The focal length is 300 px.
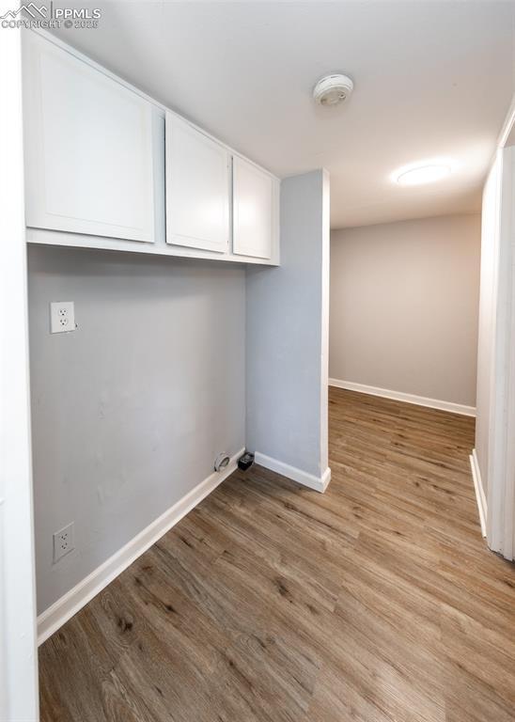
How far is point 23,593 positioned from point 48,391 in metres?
0.76

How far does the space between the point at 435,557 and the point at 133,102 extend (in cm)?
263

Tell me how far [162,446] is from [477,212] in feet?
12.8

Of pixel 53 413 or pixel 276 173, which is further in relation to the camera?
pixel 276 173

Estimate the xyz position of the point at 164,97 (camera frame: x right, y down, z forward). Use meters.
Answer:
(-0.39, -1.11, 1.27)

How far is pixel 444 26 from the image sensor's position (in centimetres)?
95

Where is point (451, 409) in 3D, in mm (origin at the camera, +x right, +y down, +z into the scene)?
(2339, 583, 3645)

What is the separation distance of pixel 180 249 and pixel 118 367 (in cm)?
66

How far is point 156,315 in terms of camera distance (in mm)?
1714

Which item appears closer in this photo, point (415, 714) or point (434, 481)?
point (415, 714)

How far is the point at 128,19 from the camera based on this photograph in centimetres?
92

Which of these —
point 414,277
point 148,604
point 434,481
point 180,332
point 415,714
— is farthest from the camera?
point 414,277

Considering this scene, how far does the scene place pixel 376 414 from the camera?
140 inches

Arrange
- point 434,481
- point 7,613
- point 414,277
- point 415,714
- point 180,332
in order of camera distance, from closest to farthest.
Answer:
point 7,613, point 415,714, point 180,332, point 434,481, point 414,277

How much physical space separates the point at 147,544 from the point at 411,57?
2530mm

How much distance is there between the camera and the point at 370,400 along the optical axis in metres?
4.02

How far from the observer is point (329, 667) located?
1.19 metres

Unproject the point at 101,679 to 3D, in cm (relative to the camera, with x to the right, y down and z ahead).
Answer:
(-60, 121, 115)

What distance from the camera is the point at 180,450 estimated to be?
197 cm

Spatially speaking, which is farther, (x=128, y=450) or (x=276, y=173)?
(x=276, y=173)

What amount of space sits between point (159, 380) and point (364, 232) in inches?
138

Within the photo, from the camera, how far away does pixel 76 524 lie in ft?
4.64

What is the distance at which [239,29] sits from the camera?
95 cm
